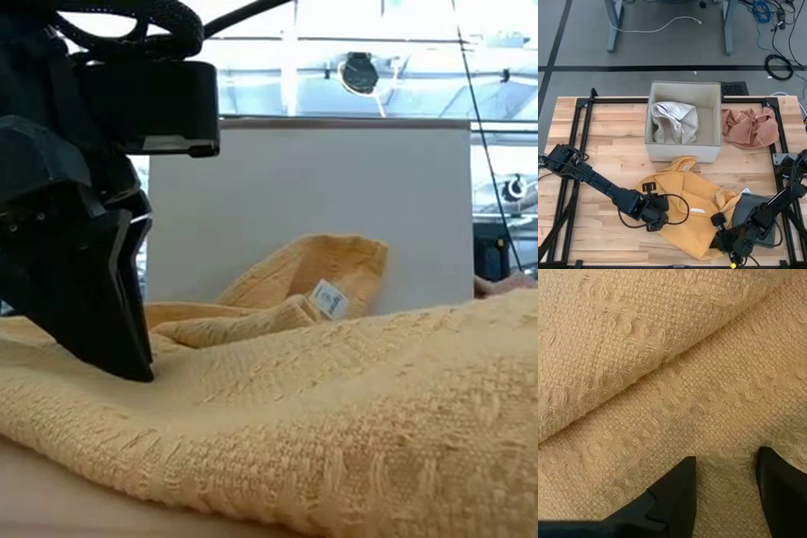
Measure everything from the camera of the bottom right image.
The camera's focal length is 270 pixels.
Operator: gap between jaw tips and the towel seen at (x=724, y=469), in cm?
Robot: About 0.8 cm.
